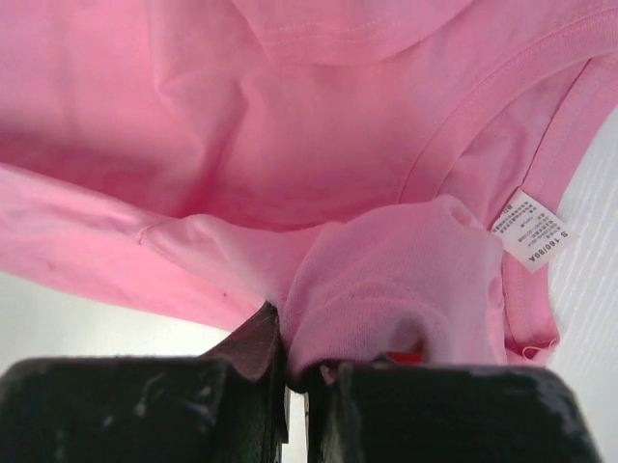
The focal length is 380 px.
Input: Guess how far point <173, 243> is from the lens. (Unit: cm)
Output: 20.8
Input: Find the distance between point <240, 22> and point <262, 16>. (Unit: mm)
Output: 16
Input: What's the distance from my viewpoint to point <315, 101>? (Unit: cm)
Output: 20.9
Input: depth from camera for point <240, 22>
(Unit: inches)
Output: 7.7
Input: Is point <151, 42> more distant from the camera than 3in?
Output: Yes
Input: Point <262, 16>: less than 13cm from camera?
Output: No
